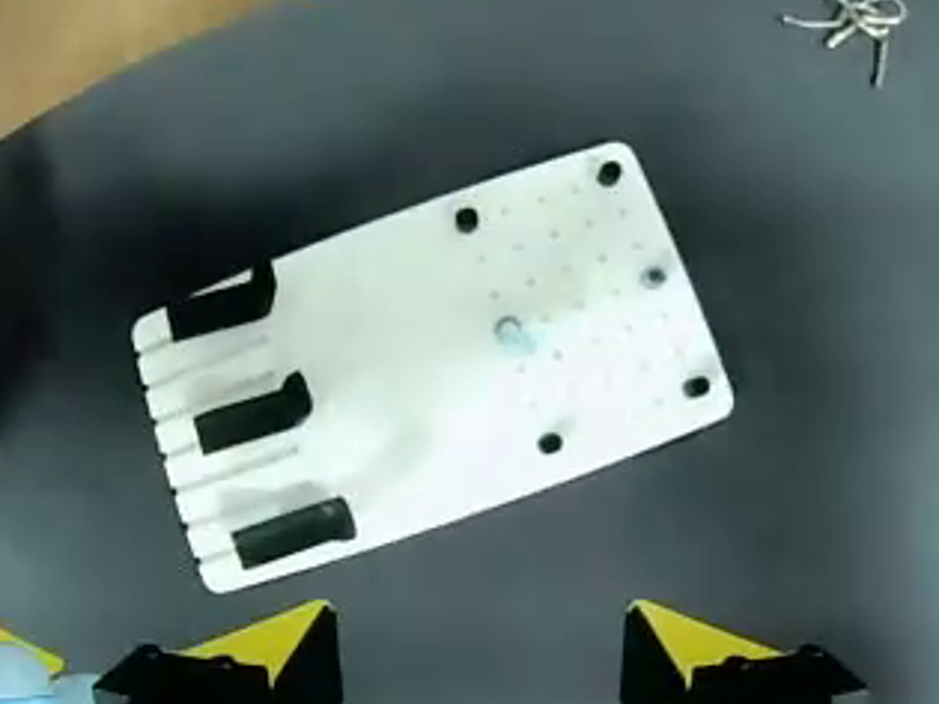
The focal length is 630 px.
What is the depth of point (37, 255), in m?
0.33
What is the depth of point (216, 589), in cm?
30.4
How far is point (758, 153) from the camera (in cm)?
33.5
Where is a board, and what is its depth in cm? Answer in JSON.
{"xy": [433, 365], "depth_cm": 31.5}
